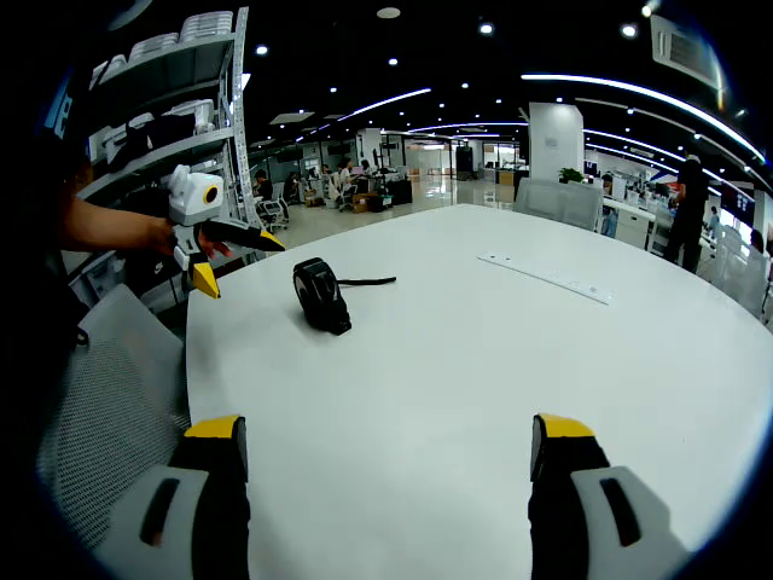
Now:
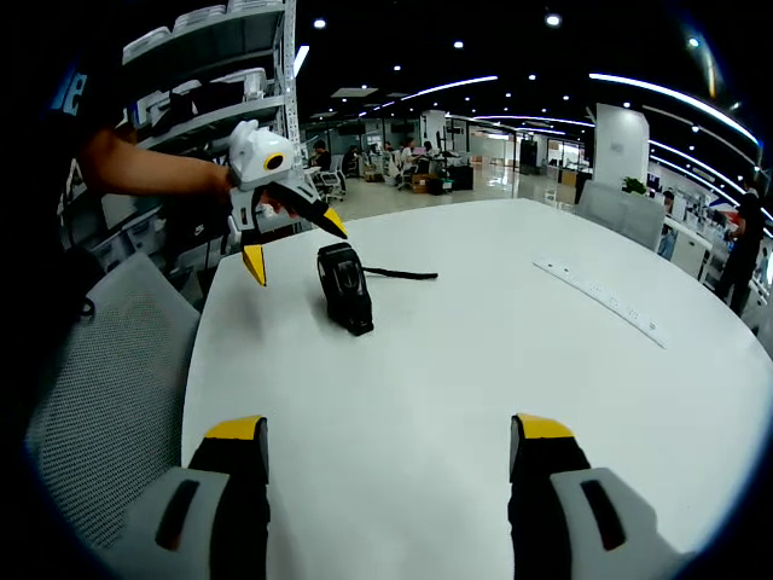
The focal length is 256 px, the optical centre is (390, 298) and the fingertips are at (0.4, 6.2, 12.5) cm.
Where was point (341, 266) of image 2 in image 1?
[318, 276]
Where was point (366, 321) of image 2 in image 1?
[345, 321]
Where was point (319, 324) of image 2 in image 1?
[301, 331]
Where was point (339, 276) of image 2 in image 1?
[318, 285]
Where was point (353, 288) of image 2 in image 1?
[330, 293]
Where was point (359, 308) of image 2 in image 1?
[336, 311]
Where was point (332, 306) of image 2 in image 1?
[310, 314]
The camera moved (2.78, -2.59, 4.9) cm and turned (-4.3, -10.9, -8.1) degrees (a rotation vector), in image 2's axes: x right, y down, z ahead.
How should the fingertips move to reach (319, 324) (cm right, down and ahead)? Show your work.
Match in image 1: (301, 331)
Lens distortion: too large to triangulate
Depth ≈ 31.0 cm
Right of the camera ≈ -8.9 cm
Down from the camera ≈ 3.3 cm
From the fingertips = (right, down, depth) - fingertips = (-8.9, 3.3, 31.0) - (0.4, 6.2, 12.5) = (-9.3, -2.9, 18.5) cm
Between the fingers? no
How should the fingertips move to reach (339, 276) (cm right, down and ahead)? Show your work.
Match in image 1: (318, 285)
Lens distortion: too large to triangulate
Depth ≈ 27.5 cm
Right of the camera = (x - centre x) × depth / focal length = (339 - 390) × 27.5 / 256 = -5.5 cm
Down from the camera = (y - centre y) × depth / focal length = (276 - 298) × 27.5 / 256 = -2.4 cm
From the fingertips = (right, down, depth) - fingertips = (-5.5, -2.4, 27.5) - (0.4, 6.2, 12.5) = (-5.9, -8.6, 15.0) cm
Between the fingers? no
